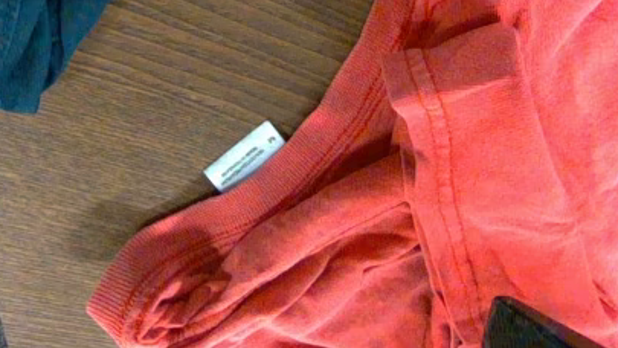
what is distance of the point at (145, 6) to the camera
169 mm
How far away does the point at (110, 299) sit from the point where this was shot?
179 mm
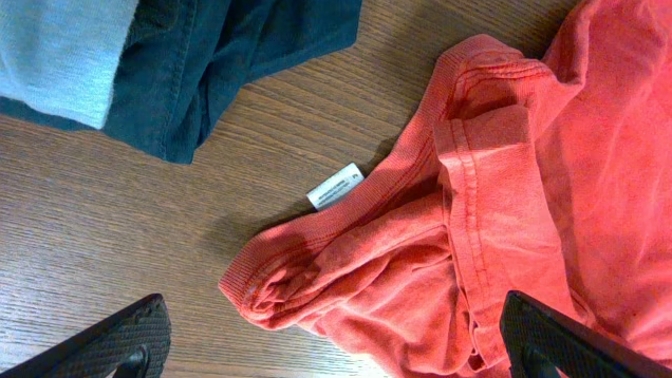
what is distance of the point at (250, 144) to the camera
184 mm
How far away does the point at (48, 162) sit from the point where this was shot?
168 mm
